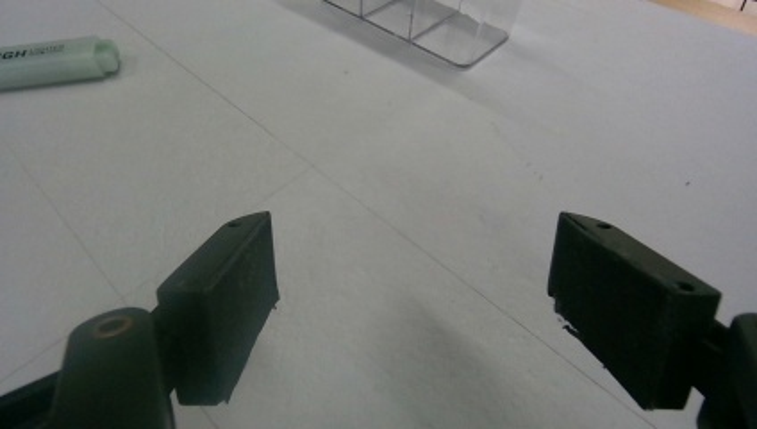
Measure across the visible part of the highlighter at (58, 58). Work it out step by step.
Actual span ~ 2.1 cm
Edges: (56, 42), (61, 83)
Apparent span = sqrt((61 - 56)**2 + (83 - 42)**2) = 41 px
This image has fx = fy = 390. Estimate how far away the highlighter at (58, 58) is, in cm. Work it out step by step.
Distance from the camera = focal length * actual span / apparent span = 390 * 2.1 / 41 = 20.0 cm
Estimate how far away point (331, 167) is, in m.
0.187
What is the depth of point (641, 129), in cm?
21.4
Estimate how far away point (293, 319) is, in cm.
14.1
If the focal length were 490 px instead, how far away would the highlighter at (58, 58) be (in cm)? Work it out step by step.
Distance from the camera = focal length * actual span / apparent span = 490 * 2.1 / 41 = 25.1 cm
